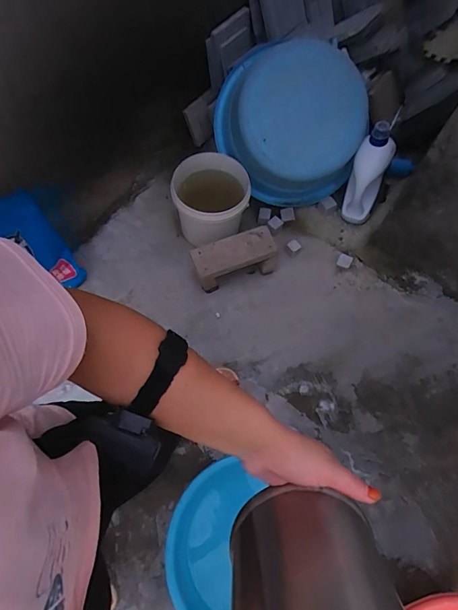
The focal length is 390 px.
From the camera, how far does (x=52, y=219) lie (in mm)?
1379

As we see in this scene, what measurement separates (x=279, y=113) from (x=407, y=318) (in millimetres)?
814

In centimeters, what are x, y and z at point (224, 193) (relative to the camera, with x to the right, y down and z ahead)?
(-1.6, -40.4, 140.7)

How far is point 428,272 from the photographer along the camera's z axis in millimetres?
1306

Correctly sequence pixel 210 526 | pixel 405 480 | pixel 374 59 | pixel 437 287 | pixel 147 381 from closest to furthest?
pixel 147 381 → pixel 210 526 → pixel 405 480 → pixel 437 287 → pixel 374 59

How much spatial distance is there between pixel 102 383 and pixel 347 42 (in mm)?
1661

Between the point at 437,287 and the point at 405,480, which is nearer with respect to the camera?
the point at 405,480

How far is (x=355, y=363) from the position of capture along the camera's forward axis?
1.31 metres

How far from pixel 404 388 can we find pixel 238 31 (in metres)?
1.33

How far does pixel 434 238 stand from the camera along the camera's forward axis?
1184 millimetres

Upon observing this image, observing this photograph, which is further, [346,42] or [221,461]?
[346,42]

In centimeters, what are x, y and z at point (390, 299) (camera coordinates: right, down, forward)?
(57.2, -2.0, 137.6)

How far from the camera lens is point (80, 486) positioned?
46.2cm

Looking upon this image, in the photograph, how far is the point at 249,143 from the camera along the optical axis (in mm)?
1262

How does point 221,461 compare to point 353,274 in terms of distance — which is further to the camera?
point 353,274

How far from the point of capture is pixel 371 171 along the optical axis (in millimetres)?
1288

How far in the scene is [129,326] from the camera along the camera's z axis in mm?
346

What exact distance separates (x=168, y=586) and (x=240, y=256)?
946 mm

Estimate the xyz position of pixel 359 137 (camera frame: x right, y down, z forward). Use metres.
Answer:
(0.430, -0.552, 1.281)

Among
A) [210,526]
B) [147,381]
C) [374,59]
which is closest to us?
[147,381]

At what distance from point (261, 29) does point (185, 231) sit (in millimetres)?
767

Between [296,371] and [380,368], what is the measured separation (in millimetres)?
286

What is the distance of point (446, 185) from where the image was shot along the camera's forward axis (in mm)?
1031
